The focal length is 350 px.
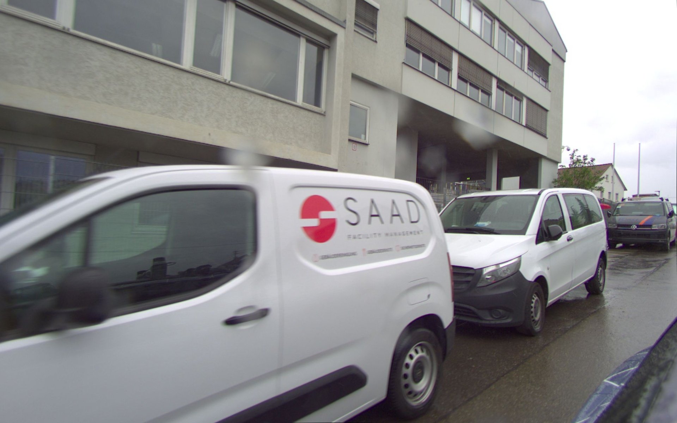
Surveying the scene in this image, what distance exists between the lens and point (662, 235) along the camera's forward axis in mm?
12994

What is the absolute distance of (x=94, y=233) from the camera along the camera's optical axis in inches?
54.6

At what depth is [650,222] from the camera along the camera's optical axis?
13.2 meters

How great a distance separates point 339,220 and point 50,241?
138cm

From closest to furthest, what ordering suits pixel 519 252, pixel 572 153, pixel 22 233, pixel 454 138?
pixel 22 233 < pixel 519 252 < pixel 454 138 < pixel 572 153

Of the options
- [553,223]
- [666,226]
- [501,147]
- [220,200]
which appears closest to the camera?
[220,200]

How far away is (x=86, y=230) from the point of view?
137 centimetres

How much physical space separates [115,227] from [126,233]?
50 millimetres

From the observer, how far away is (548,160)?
2626cm

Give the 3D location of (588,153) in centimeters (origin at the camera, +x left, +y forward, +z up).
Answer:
(-1816, 2495, 373)

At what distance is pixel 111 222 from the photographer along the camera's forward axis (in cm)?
142

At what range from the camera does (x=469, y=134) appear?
2131 cm

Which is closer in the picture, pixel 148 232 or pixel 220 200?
pixel 148 232

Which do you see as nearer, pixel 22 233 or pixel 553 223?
pixel 22 233

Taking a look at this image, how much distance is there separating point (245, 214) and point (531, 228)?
410 centimetres

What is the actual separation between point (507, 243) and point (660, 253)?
11473 mm

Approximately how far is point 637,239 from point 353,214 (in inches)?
623

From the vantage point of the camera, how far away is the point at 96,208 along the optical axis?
142 cm

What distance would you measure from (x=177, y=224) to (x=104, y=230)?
28 centimetres

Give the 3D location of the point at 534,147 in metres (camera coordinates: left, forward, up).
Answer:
(-13.62, 23.86, 3.93)

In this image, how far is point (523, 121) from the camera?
2302 centimetres

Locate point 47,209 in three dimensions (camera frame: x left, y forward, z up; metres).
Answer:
(1.08, 1.32, -0.01)

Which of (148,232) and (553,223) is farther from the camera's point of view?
(553,223)
